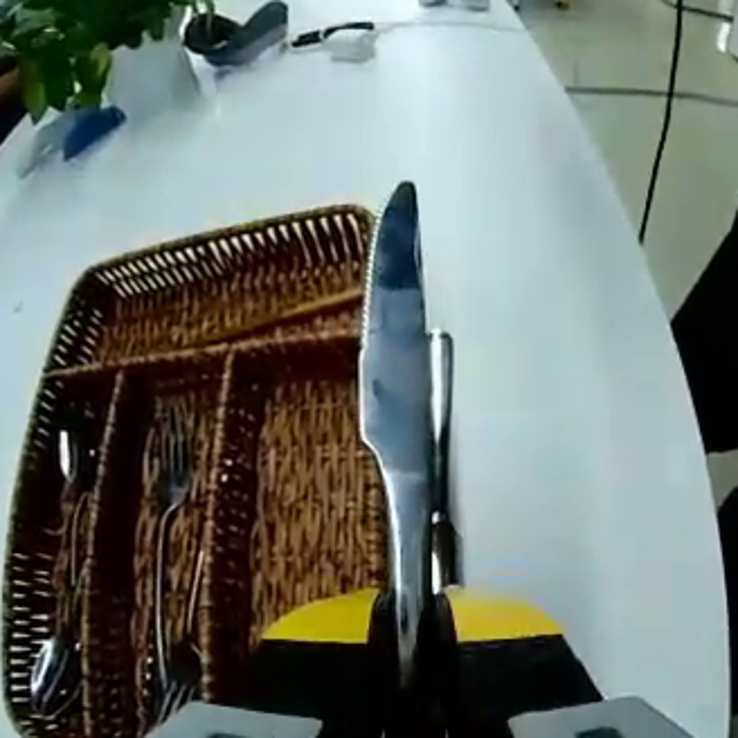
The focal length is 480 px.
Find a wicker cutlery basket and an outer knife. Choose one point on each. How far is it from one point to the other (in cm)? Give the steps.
Wicker cutlery basket: pixel (223, 331), depth ≈ 31.7 cm
Outer knife: pixel (394, 376), depth ≈ 13.4 cm
Offset in the image plane ≈ 12.4 cm
Depth offset = 31.7 - 13.4 = 18.3 cm
Straight-line distance = √(offset in the image plane² + depth offset²) = √(12.4² + 18.3²) = 22.1 cm
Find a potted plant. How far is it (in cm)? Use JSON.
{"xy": [93, 34], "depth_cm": 36.9}
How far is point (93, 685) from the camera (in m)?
0.19
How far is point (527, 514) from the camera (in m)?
0.24
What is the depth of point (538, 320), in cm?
28.7
